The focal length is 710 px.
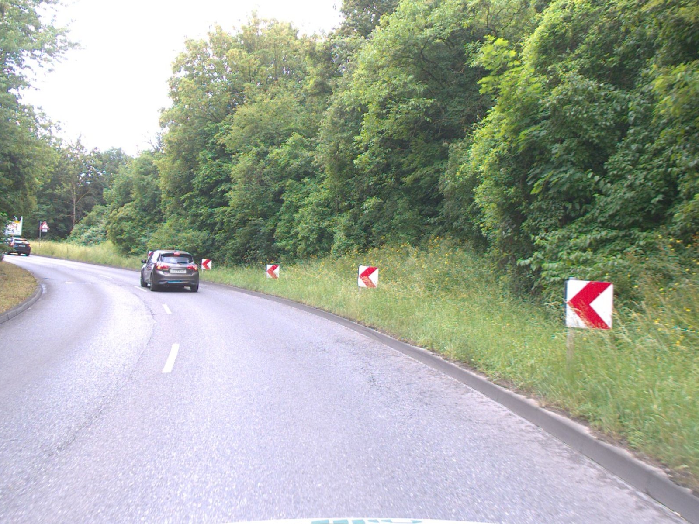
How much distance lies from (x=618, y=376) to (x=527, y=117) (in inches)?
333

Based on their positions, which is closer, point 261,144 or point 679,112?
point 679,112

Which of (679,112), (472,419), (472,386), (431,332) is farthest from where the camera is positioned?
(431,332)

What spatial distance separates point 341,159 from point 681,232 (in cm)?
1832

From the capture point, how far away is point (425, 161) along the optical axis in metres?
22.2

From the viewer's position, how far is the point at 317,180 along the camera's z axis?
31286 mm

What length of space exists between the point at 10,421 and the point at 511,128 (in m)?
10.1

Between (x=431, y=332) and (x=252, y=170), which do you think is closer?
(x=431, y=332)

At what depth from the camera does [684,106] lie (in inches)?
382

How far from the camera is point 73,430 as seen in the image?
20.4ft

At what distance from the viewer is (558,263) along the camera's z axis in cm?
1127

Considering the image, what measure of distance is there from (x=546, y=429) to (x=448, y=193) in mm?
12976

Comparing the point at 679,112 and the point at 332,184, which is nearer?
the point at 679,112

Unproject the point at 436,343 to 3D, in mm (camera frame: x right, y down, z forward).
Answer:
(1329, 1185, 10823)

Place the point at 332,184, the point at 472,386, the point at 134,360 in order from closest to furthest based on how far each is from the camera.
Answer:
the point at 472,386, the point at 134,360, the point at 332,184

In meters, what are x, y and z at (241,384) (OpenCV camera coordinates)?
(-1.30, 1.41, 8.46)

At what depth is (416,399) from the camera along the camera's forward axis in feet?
25.7

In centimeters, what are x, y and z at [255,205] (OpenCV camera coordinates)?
(-458, -265, 3427)

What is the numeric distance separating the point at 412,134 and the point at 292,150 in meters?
10.8

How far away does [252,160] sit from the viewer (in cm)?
3407

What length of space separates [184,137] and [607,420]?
39.2 m

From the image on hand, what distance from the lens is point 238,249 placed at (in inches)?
1484

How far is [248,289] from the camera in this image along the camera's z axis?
2737 centimetres
